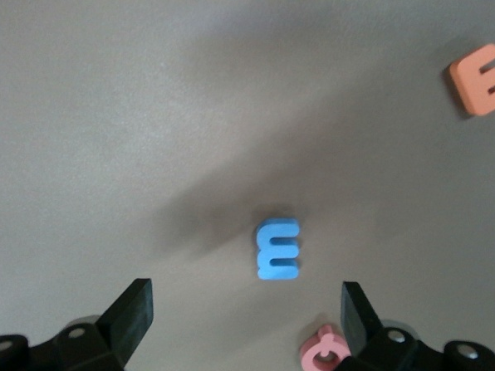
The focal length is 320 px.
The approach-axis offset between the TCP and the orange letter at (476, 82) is 0.6 cm.
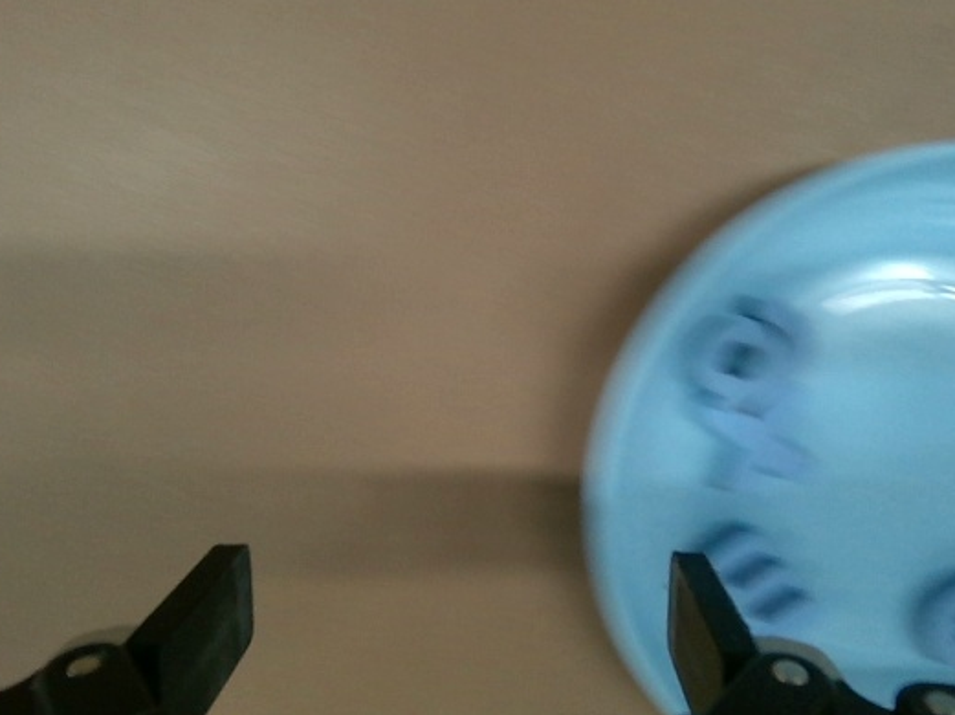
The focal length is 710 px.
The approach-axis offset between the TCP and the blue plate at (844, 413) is 5.4 cm.
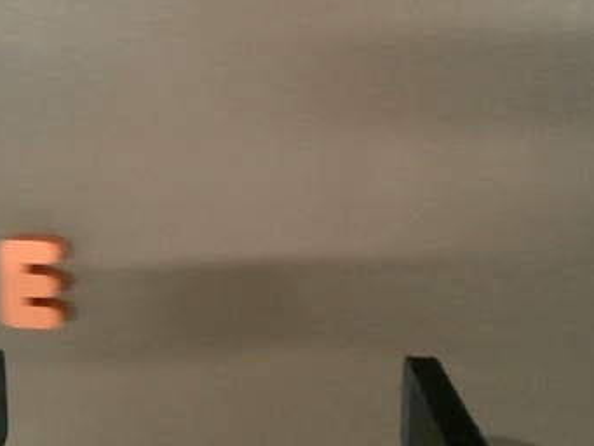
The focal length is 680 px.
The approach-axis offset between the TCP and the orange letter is 6.6 cm.
